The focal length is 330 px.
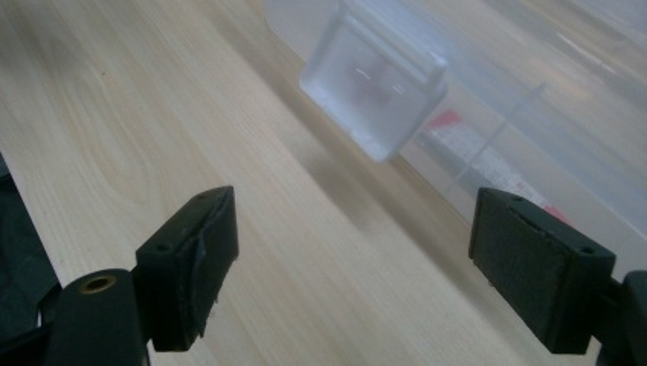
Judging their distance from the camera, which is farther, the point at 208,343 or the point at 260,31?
the point at 260,31

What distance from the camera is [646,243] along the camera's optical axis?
0.199 m

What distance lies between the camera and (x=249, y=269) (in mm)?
194

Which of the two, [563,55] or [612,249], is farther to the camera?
[563,55]

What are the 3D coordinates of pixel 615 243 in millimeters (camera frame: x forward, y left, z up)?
(199, -177, -37)

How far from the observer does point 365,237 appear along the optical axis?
0.659 ft

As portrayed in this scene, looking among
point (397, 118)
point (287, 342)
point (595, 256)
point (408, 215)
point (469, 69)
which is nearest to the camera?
point (595, 256)

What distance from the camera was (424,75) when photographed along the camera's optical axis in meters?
0.134

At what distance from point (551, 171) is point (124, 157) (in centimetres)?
28.6

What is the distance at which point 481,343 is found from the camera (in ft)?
0.582

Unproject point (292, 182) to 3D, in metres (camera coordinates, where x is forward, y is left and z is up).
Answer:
(0.216, 0.020, 0.000)

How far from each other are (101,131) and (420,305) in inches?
9.43

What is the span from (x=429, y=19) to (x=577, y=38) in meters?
0.118

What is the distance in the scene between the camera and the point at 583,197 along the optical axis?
210 mm

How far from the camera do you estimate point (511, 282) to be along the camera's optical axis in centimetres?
8.2

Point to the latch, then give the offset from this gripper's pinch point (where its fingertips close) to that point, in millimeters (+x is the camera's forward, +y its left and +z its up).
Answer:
(373, 84), offset (47, -15, 54)

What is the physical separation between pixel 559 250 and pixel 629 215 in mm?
198

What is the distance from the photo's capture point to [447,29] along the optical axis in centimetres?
26.8
